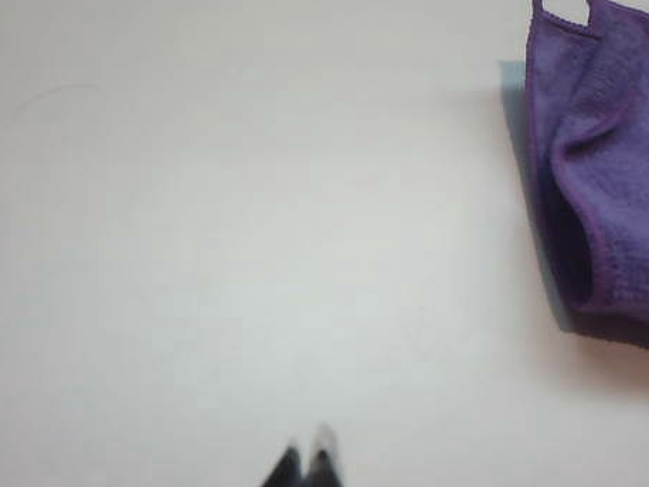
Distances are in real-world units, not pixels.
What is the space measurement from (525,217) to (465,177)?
0.084ft

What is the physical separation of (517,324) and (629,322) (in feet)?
0.121

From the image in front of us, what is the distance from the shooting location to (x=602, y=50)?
248 mm

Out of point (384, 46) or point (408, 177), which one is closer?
point (408, 177)

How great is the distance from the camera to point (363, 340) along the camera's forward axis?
0.613ft

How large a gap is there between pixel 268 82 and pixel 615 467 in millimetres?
179

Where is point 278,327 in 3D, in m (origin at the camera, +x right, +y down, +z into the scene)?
(-0.013, 0.024, 0.187)

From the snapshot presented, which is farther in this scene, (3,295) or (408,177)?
(408,177)

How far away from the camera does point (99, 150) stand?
0.731 feet

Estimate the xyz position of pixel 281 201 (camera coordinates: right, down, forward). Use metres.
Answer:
(-0.014, -0.014, 0.216)

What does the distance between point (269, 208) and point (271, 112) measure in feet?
0.157

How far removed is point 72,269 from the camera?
0.194m

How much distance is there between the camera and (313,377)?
178mm

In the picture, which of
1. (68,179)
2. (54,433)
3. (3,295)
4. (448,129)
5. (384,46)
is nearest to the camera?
(54,433)

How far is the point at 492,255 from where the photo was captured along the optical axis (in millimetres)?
209

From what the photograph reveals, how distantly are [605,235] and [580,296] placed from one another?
0.081 ft

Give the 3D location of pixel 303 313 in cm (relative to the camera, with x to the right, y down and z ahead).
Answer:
(-0.6, 2.1, 19.1)

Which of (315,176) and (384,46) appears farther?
(384,46)

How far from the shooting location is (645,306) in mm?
173

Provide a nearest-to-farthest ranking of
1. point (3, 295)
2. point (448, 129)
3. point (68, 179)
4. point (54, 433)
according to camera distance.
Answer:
point (54, 433), point (3, 295), point (68, 179), point (448, 129)

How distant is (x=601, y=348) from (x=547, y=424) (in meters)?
0.032

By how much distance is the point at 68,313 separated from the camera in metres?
0.185

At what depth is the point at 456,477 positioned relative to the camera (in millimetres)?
165
